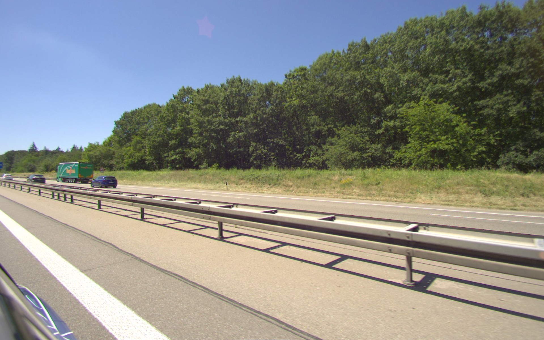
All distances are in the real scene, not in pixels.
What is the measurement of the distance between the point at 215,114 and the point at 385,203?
148 feet

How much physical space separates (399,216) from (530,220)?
18.0 feet

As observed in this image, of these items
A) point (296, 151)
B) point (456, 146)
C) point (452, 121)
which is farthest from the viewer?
point (296, 151)

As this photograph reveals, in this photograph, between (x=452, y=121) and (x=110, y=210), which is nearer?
(x=110, y=210)

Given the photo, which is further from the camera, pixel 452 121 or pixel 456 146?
pixel 452 121

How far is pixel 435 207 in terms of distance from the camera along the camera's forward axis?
18814 mm

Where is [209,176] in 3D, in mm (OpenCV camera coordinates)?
(-8930, 1117, 43399)

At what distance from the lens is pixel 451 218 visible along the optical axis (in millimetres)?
11867

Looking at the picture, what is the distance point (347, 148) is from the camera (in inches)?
1390

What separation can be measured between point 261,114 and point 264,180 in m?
17.4

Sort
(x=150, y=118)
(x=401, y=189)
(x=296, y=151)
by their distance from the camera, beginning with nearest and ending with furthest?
(x=401, y=189), (x=296, y=151), (x=150, y=118)

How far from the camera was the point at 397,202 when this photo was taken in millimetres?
21269

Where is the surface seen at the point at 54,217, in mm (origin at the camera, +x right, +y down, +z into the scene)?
(-7179, 1592, 9530)

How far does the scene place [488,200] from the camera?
62.3ft

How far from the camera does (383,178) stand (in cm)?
2614

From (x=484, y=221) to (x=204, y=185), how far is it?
34388 millimetres

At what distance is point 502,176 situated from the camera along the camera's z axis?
20443 millimetres

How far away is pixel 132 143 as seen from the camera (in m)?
78.4

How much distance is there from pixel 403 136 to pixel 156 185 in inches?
1572

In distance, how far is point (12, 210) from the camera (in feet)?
38.1

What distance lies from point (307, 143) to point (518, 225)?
3975 centimetres

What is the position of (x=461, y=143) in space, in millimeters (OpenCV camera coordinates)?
(19694, -2477, 28669)

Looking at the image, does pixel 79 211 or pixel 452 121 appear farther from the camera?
pixel 452 121
